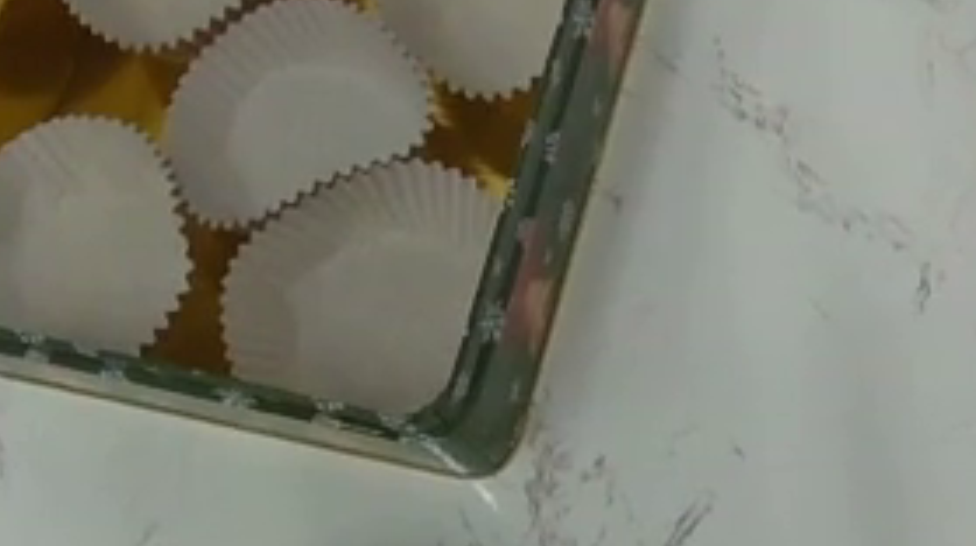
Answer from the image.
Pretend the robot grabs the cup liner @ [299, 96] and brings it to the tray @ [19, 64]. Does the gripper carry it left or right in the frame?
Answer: Left.
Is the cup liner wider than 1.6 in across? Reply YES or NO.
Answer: YES.
